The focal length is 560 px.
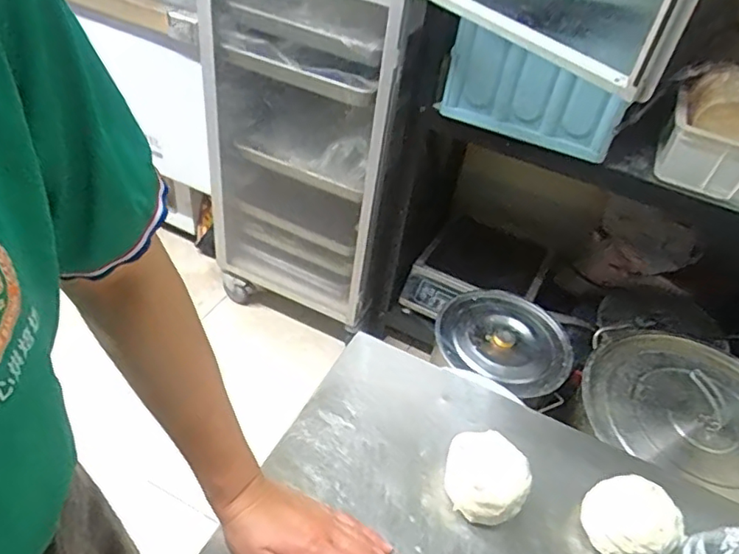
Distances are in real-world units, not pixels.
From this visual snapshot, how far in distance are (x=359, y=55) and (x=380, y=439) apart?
884mm

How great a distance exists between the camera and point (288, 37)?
49.38 inches

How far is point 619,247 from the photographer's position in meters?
1.685

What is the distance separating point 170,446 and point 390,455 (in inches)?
38.64

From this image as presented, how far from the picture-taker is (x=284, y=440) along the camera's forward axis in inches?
21.91

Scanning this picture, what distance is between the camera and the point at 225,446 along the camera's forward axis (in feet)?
1.508

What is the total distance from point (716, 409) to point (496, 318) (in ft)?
1.593

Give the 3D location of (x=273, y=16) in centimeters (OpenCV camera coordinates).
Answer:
(-21.2, -57.7, 124.6)

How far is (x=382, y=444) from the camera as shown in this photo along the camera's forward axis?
1.845 feet

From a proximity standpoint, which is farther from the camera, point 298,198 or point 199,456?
point 298,198

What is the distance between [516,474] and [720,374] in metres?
0.949

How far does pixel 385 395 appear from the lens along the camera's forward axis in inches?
24.05

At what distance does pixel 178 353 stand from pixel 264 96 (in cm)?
107.8

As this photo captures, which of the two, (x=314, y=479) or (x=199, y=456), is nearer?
(x=199, y=456)

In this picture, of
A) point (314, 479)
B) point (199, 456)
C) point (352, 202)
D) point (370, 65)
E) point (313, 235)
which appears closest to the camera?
point (199, 456)

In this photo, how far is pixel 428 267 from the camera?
1.654 metres

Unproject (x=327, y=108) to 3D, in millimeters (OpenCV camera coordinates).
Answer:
(-98, -394, 1314)

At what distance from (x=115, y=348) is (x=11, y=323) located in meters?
0.204

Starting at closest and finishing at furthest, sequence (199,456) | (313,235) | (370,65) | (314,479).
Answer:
(199,456) → (314,479) → (370,65) → (313,235)

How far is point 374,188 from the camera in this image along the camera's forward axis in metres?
1.362

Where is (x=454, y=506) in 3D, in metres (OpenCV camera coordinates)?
(0.078, 0.211, 0.517)

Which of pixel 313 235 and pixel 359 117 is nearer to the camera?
pixel 359 117

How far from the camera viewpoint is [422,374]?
63.2 cm
